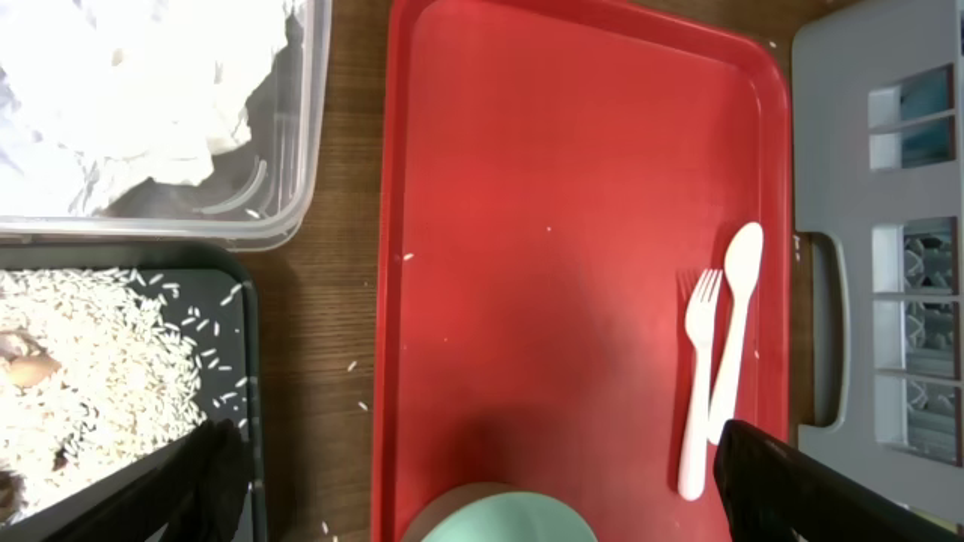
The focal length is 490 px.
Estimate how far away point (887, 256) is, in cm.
33.2
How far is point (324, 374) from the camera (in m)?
0.258
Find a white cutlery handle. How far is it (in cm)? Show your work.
Pixel: (690, 482)
Edges: (689, 500), (702, 350)
Size in the image = sqrt((702 - 689)^2 + (500 - 350)^2) = 151 px
Real size: about 10.2 cm
Depth = focal length * real size / size in the image = 490 * 10.2 / 151 = 33.1 cm
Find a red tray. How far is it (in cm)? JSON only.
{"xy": [588, 115], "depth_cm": 31.5}
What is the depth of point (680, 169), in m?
0.341
